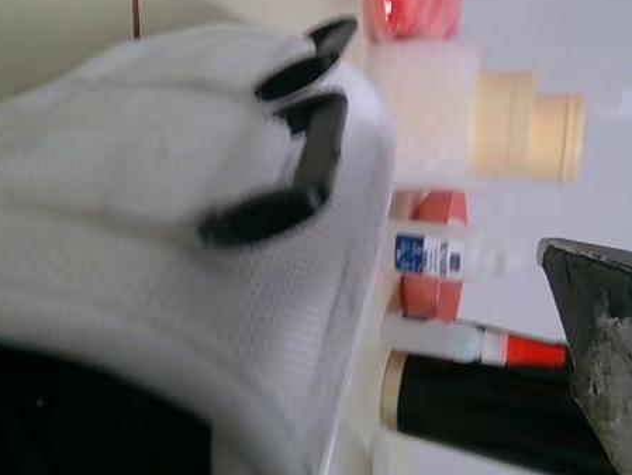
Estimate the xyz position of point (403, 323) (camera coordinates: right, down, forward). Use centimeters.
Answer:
(6.2, 6.2, 40.4)

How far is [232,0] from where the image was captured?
163mm

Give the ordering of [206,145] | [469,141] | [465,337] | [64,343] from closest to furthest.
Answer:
[64,343]
[206,145]
[469,141]
[465,337]

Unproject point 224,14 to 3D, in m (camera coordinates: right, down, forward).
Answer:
(-0.027, -0.066, 0.159)

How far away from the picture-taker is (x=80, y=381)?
69mm

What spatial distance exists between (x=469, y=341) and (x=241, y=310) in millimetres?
356

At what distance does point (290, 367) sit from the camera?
6.6cm

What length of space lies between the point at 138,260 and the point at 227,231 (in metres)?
0.010

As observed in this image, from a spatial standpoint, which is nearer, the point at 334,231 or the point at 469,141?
the point at 334,231

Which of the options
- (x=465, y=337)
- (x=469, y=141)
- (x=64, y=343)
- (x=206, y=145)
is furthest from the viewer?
(x=465, y=337)

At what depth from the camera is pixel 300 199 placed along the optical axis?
0.062 m

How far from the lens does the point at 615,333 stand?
79mm

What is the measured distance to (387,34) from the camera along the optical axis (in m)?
0.298

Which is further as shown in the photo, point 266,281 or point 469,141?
point 469,141

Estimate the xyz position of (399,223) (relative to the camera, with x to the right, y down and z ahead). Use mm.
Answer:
(54, -9, 366)

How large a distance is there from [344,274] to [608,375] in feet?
0.135

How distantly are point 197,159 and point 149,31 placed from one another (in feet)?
0.230

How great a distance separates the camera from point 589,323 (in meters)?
0.086

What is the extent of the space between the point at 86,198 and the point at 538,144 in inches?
11.88

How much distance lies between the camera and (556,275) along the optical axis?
3.90 inches

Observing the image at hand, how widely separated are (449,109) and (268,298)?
244 mm

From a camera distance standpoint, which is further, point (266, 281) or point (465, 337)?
point (465, 337)

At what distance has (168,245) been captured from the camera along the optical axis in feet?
0.202
